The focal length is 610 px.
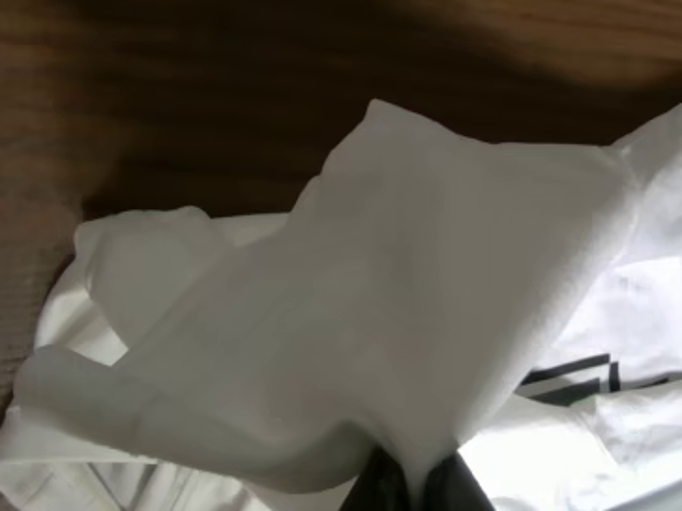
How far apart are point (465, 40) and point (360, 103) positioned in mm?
51

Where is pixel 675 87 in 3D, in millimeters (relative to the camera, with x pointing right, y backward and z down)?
(158, -270, -80)

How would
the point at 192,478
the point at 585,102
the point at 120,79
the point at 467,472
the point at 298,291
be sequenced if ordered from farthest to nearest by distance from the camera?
the point at 585,102 > the point at 192,478 > the point at 120,79 > the point at 298,291 > the point at 467,472

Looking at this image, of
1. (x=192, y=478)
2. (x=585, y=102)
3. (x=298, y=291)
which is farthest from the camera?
(x=585, y=102)

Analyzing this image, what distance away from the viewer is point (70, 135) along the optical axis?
0.678 feet

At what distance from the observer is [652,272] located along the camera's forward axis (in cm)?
28.2

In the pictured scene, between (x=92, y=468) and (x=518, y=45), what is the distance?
228mm

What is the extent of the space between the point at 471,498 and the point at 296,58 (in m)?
0.181

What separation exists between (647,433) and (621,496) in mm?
38

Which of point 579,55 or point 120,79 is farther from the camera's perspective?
point 579,55

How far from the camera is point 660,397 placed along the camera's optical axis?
28.8 cm

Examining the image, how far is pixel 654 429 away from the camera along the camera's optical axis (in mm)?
288

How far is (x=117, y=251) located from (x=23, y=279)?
35mm

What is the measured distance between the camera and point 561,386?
0.280 metres

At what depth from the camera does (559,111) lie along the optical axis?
25.5 cm

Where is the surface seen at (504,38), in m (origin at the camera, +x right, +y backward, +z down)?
(0.067, -0.242, -0.088)

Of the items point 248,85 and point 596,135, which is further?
point 596,135

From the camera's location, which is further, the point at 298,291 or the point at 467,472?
the point at 298,291

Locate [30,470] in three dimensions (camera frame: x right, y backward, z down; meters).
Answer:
(-0.103, -0.216, 0.072)

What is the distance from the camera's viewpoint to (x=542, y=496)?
0.892 feet

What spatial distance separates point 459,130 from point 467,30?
0.039 meters

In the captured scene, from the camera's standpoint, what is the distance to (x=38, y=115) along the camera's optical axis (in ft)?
0.666

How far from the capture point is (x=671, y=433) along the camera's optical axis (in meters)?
0.293
